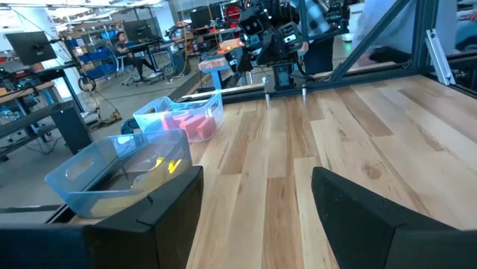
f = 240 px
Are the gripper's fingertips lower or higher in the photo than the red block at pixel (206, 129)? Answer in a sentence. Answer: The gripper's fingertips are lower in the photo.
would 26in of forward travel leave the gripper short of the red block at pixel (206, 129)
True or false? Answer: false
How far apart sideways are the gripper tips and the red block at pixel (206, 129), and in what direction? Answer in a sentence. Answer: The left/right displacement of the red block at pixel (206, 129) relative to the tool tip is 3.5in to the left.
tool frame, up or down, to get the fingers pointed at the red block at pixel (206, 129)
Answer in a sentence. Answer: In gripper coordinates, the vertical direction toward the red block at pixel (206, 129) is down.
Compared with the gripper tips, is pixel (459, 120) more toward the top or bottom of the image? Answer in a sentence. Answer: Pixel (459, 120) is closer to the top edge than the gripper tips.
